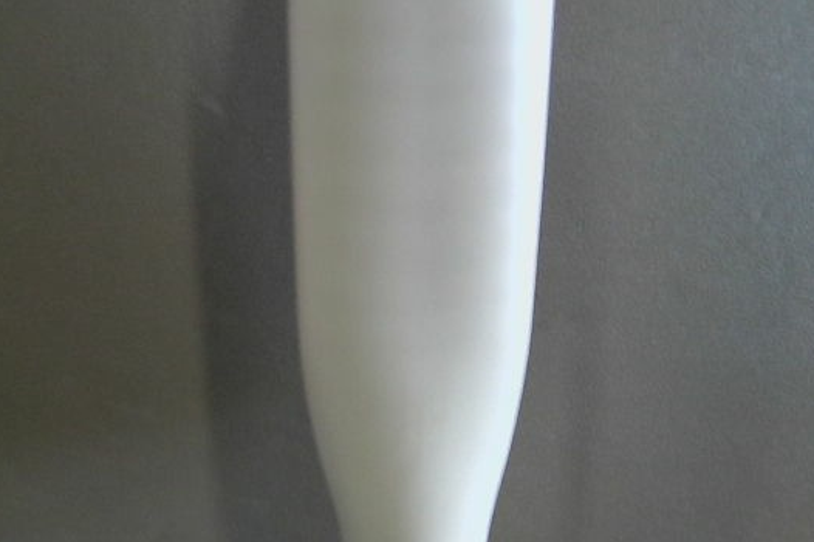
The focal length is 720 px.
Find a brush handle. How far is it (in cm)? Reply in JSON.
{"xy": [421, 20], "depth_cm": 11.6}
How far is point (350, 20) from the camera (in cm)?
11.8
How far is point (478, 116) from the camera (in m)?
0.12
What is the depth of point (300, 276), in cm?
12.6
